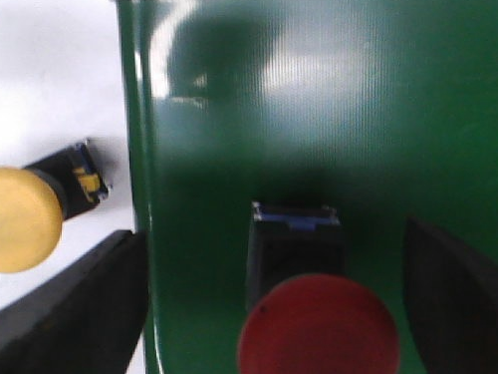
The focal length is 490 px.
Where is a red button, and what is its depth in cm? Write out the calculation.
Position in the image: (318, 347)
Edge pixels: (240, 341), (397, 341)
Apparent span = 397 - 240 = 157 px
Real span ≈ 3.6 cm
Distance from the camera = focal length × real span / apparent span = 490 × 3.6 / 157 = 11.2 cm
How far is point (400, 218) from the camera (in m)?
0.190
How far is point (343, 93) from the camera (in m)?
0.180
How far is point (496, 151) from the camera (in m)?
0.188
